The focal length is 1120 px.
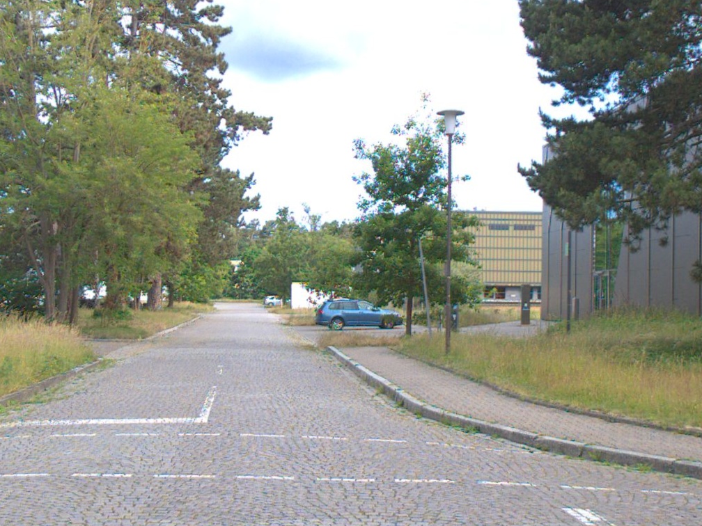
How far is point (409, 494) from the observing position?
357 inches

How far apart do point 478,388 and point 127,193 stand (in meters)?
21.2

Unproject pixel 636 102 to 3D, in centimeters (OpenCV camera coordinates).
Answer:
(761, -409, 3080)

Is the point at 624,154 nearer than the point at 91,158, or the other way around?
the point at 624,154

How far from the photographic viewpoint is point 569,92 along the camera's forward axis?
94.9 feet

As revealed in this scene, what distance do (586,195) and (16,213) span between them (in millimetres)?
20054

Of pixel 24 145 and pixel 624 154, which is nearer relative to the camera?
pixel 624 154

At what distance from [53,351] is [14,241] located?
890 inches

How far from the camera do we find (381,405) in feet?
58.2

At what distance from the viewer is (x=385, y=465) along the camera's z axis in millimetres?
10774

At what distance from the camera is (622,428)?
46.1 feet

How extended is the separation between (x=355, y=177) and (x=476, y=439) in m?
25.1

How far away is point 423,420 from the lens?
1565 cm

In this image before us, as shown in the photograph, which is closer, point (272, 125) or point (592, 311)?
point (592, 311)

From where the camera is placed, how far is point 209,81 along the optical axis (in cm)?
5364

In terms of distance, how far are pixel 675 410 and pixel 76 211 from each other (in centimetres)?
2731

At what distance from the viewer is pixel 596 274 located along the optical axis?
188 ft

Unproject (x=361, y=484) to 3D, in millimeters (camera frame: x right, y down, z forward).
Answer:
(87, 1773, 9414)

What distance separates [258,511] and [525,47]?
2197 cm

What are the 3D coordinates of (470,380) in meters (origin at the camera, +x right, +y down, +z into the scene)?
(2.14, 2.02, 20.32)

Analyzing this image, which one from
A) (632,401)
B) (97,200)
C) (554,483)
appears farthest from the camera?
(97,200)

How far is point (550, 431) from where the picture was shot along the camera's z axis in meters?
13.8

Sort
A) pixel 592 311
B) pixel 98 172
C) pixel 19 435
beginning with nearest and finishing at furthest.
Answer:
pixel 19 435
pixel 98 172
pixel 592 311
